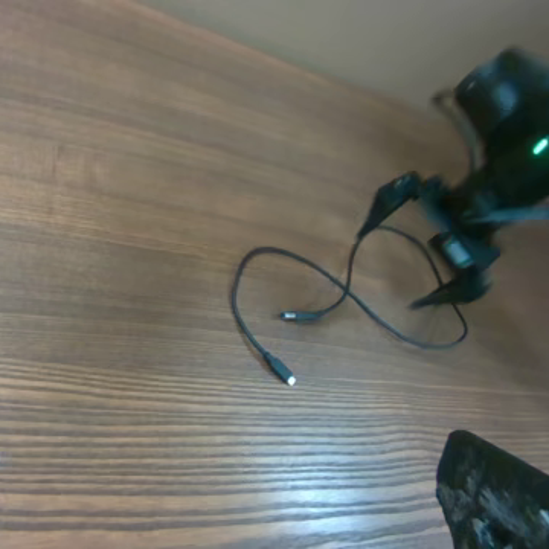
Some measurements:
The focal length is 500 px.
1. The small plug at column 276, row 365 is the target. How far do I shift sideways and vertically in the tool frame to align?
65 millimeters to the right, then 213 millimeters down.
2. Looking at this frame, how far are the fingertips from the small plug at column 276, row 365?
388 millimeters.
